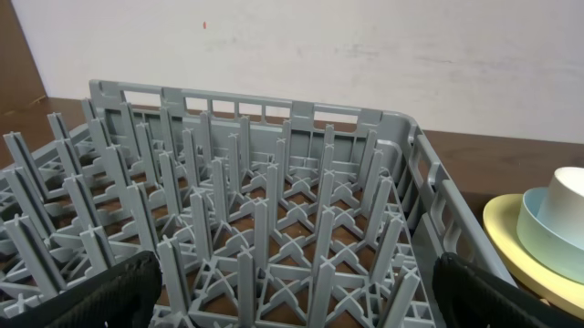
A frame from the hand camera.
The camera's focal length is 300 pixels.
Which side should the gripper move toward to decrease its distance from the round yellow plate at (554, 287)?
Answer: Right
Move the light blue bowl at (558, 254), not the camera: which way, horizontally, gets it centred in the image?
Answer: Left
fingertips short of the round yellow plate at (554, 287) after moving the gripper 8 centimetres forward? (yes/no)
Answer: Yes
